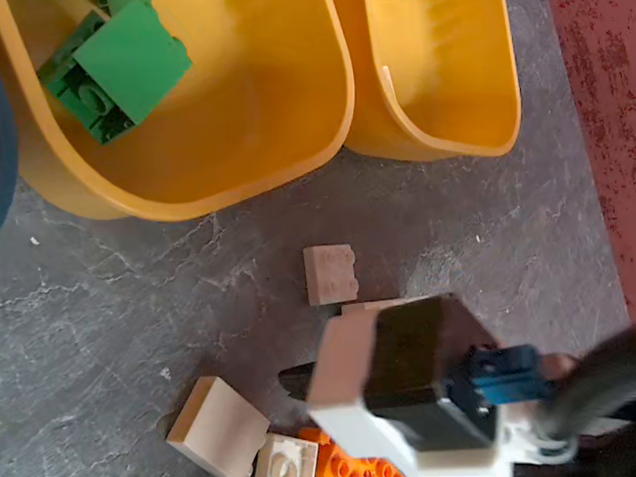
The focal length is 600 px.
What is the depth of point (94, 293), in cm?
26.2
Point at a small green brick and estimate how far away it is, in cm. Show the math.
Pixel: (121, 61)
Opposite edges: (72, 113), (160, 22)
Apparent size = √((160 - 72)² + (113 - 22)²) = 127 px
Physical size ≈ 4.8 cm
Depth = focal length · physical size / apparent size = 600 · 4.8 / 127 = 22.7 cm
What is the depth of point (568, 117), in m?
0.656
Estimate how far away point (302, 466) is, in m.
0.317
